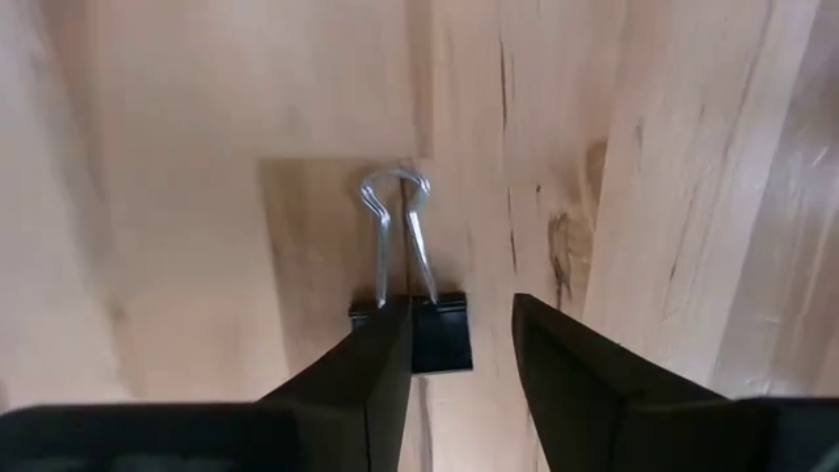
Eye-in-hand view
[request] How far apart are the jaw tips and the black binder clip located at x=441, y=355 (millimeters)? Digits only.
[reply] 17
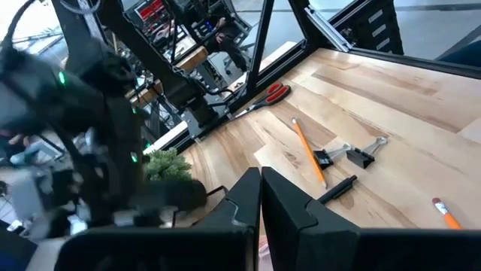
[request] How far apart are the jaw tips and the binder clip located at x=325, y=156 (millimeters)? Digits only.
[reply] 297
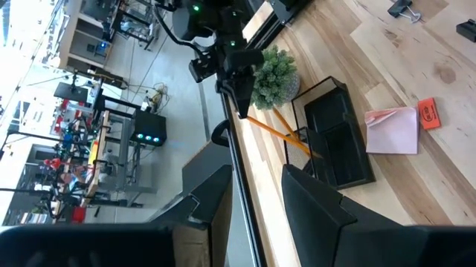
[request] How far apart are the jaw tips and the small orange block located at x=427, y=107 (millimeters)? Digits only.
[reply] 389
